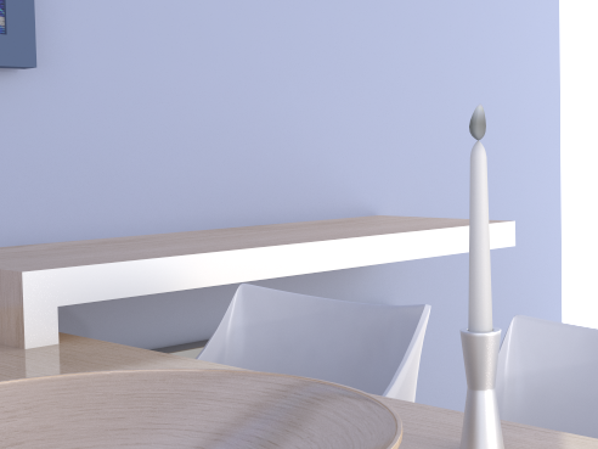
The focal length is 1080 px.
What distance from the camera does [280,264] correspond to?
2094mm

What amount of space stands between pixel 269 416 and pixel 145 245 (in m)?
1.19

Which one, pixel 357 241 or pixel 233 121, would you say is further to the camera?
pixel 233 121

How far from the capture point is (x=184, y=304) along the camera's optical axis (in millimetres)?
2515

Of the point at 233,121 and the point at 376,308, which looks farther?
the point at 233,121

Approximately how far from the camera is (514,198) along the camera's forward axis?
3.36 metres

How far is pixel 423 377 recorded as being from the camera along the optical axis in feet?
10.1

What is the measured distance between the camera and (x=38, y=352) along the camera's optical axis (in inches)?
67.4

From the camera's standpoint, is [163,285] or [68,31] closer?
[163,285]

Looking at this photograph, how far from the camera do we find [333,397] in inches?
39.6

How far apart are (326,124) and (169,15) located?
540mm

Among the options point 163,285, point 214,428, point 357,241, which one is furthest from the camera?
point 357,241

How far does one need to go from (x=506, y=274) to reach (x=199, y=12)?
1.37 m

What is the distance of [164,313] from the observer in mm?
2480

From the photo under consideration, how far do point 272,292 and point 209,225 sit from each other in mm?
707

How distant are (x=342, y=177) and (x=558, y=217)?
1.02m

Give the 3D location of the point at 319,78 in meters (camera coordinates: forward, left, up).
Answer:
(2.77, -0.05, 0.38)

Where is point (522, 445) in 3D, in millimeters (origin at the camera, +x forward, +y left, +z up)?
(1090, -228, -226)

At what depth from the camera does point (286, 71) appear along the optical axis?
270 centimetres

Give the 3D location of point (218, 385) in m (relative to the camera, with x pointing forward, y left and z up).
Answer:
(1.09, 0.08, -0.16)

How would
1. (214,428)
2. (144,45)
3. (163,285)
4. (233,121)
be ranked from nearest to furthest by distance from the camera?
(214,428) → (163,285) → (144,45) → (233,121)

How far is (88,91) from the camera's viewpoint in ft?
7.63

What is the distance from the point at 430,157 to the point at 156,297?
39.3 inches
